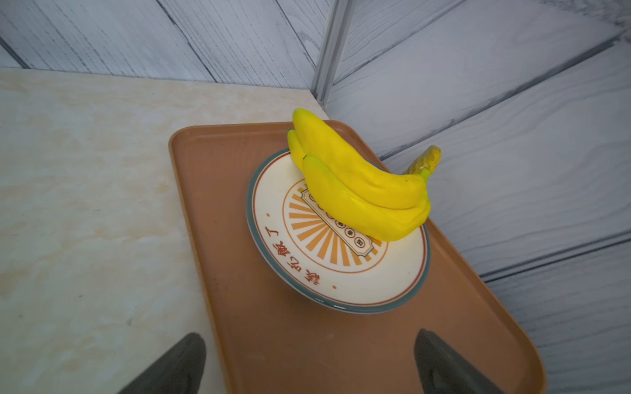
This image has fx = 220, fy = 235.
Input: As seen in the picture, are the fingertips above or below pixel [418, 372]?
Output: above
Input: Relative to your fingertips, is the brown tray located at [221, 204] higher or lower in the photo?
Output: higher
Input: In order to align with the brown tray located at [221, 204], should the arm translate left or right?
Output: left
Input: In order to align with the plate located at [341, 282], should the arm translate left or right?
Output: right
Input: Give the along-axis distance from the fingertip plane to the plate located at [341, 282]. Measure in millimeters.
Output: 82
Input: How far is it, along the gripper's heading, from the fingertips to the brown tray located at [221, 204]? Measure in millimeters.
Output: 135
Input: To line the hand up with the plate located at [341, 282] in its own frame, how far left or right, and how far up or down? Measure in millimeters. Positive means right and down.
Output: (25, 56)
